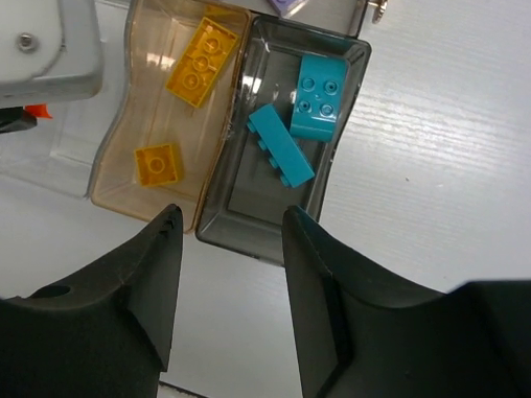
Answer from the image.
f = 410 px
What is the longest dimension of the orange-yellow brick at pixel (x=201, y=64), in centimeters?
about 6.3 centimeters
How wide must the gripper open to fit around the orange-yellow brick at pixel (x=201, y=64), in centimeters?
about 3.1 centimeters
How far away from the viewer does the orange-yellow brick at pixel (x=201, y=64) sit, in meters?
about 0.324 meters
